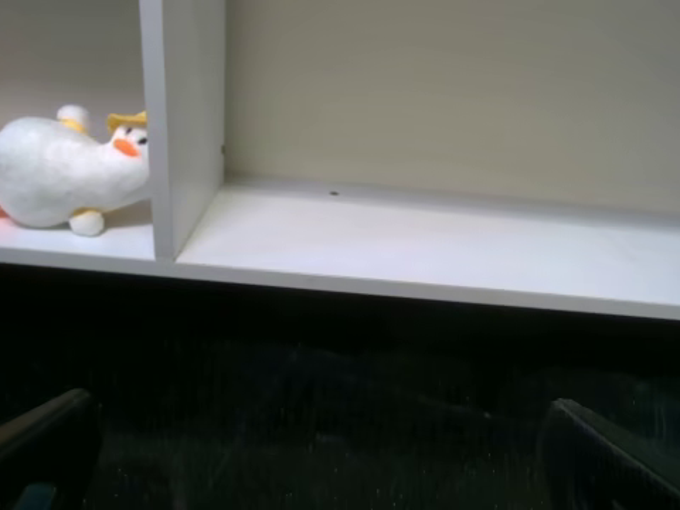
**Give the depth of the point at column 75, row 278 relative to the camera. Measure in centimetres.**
The depth is 44.1 cm.

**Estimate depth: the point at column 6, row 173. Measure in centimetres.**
Roughly 29.1 cm from the viewpoint.

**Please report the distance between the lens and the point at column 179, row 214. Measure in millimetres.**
Roughly 301 mm from the viewpoint.

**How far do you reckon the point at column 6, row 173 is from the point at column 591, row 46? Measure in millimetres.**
About 491 mm.

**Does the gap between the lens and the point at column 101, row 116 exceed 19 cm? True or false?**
True.

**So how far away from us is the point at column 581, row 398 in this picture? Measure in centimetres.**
Estimated at 36.7 cm.

